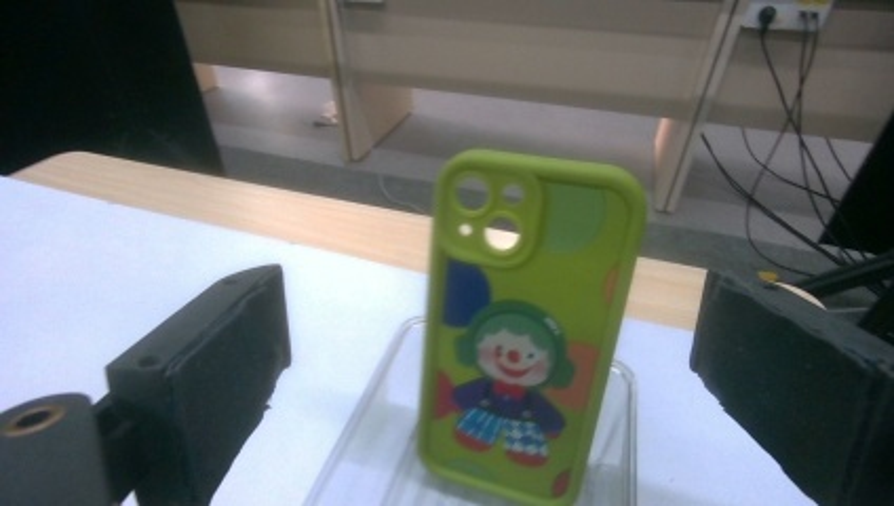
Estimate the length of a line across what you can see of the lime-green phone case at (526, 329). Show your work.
Real span ≈ 7.5 cm
Edge pixels: (428, 317), (616, 340)
Span in pixels = sqrt((616 - 428)^2 + (340 - 317)^2) = 189 px
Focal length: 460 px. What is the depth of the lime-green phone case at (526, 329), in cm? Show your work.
Distance = focal length * real span / span in pixels = 460 * 7.5 / 189 = 18.3 cm
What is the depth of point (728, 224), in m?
1.520
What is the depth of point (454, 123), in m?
2.157
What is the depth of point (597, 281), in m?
0.168
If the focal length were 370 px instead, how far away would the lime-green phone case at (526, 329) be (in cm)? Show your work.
Distance = focal length * real span / span in pixels = 370 * 7.5 / 189 = 14.7 cm
